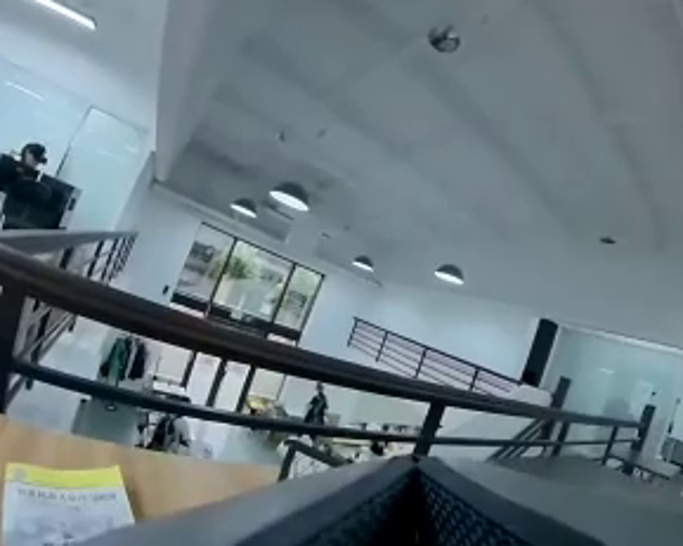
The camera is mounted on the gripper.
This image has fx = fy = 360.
farther one between the surface at (679,372) and the surface at (249,176)	The surface at (249,176).
farther target (the surface at (523,190), the surface at (376,230))	The surface at (376,230).
deeper object, the surface at (542,343) vs the surface at (497,24)	The surface at (542,343).
line length the surface at (376,230) to the surface at (194,213)	3.86 meters.
the surface at (194,213) z distance from camera	7.52 meters.
